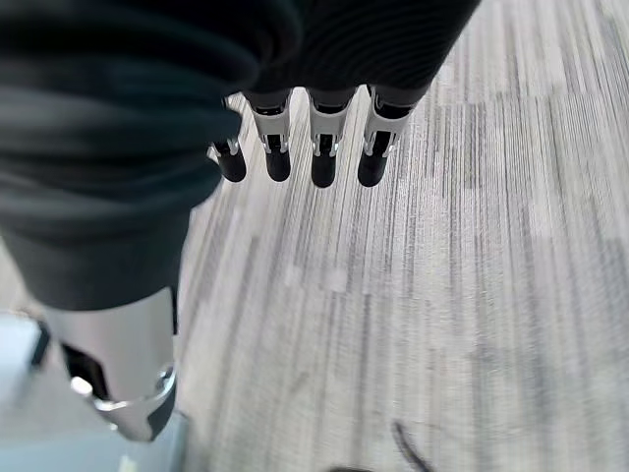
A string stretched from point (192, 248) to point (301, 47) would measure 787 mm.
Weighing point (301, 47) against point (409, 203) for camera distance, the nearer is point (301, 47).
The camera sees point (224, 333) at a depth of 678 mm.
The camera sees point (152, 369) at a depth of 78 mm.
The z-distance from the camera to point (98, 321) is 63 mm.
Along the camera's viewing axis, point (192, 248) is 801 mm out.
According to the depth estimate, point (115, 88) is 47 mm from the camera.
